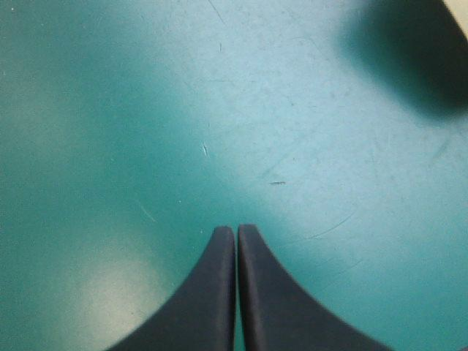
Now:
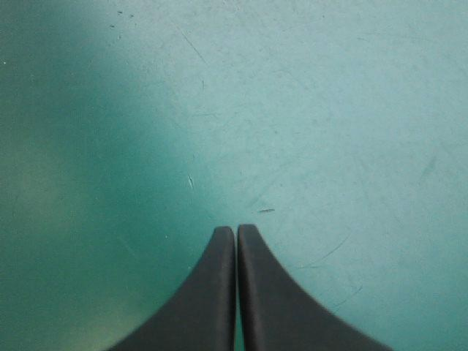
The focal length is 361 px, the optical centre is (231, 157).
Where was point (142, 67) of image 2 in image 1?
[157, 23]
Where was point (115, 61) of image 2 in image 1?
[129, 15]
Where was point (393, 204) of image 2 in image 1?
[401, 184]
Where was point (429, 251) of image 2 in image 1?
[430, 231]
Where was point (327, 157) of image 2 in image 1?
[341, 133]
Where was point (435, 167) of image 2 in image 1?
[447, 150]
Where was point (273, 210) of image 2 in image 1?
[284, 182]
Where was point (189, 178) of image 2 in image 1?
[203, 145]
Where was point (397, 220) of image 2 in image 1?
[403, 200]
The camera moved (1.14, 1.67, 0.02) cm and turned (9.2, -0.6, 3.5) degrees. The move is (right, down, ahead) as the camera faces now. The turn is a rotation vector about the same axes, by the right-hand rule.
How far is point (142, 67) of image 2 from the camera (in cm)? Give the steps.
In image 1: (157, 23)
Lens distortion: small
Corrected for the turn = (157, 23) rotated by (-9.2, 0.6, -3.5) degrees = (158, 90)
Disparity in y = 90 − 67 = 23 px
Pixels from centre = 90 − 157 = -67 px
Depth = (focal length × move down − pixels from centre × move ahead) / disparity = (361 × 1.67 − (-67) × 0.02) / 23 = (602.87 − (-1.34)) / 23 = 604.21 / 23 = 26.3 cm
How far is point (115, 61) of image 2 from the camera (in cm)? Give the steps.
In image 1: (129, 15)
Lens distortion: small
Corrected for the turn = (129, 15) rotated by (-9.2, 0.6, -3.5) degrees = (131, 85)
Disparity in y = 85 − 61 = 24 px
Pixels from centre = 85 − 157 = -72 px
Depth = (focal length × move down − pixels from centre × move ahead) / disparity = (361 × 1.67 − (-72) × 0.02) / 24 = (602.87 − (-1.44)) / 24 = 604.31 / 24 = 25.2 cm
